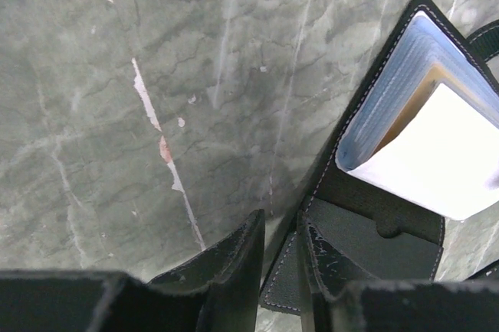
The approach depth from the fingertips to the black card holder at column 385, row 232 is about 0.7 centimeters.
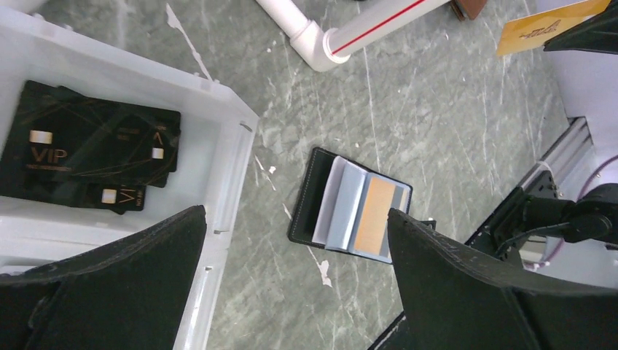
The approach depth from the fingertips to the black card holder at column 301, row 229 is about 8.8 centimeters.
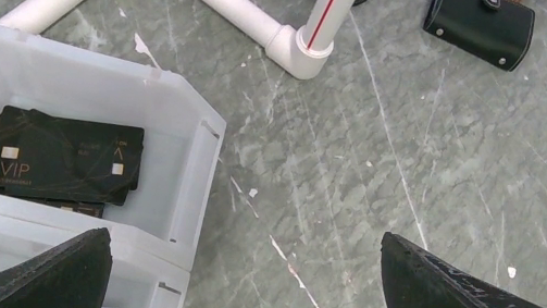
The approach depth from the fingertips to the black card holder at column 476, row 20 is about 35.2 centimeters.
